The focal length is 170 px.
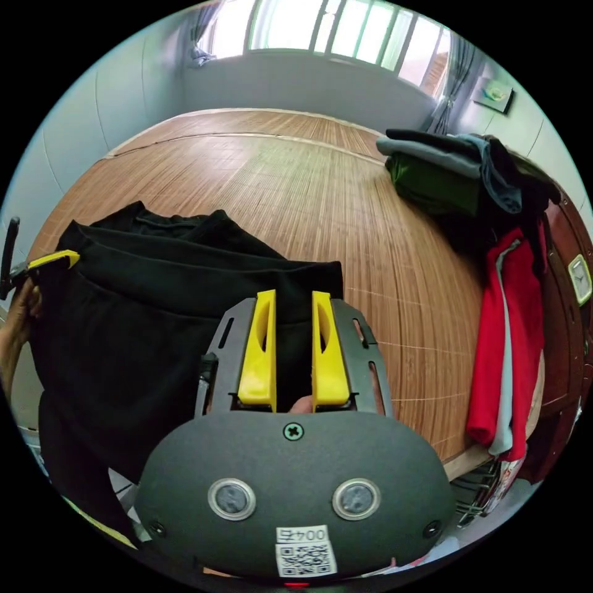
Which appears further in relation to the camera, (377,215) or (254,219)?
(377,215)

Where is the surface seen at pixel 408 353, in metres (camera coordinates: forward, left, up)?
(0.207, -0.161, -0.073)

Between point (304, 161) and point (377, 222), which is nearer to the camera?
point (377, 222)

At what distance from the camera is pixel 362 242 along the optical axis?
283 mm

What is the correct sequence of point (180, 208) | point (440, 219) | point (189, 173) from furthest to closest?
point (440, 219), point (189, 173), point (180, 208)

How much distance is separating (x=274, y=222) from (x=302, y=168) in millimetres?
238

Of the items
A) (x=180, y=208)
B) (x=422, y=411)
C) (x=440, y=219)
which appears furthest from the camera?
(x=440, y=219)

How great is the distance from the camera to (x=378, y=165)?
0.468 metres

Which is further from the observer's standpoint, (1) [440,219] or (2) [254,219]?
(1) [440,219]

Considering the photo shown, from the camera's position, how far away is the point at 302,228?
0.274 metres

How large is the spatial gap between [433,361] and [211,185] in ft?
1.727

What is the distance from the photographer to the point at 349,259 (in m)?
0.262

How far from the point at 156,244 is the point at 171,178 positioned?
273mm

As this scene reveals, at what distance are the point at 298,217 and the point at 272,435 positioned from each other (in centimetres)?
30.6

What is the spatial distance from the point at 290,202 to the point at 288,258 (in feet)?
0.451

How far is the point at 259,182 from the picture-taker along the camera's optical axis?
32.0 centimetres

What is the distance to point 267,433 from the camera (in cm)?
4.3

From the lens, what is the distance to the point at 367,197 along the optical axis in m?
0.352

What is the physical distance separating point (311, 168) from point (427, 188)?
335 millimetres

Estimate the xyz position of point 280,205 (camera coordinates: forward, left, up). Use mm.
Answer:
(292, 26, 179)

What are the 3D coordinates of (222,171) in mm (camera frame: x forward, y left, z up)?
(325, 175, 313)

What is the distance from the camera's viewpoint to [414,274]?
0.882 feet

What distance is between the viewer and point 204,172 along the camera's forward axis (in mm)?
318
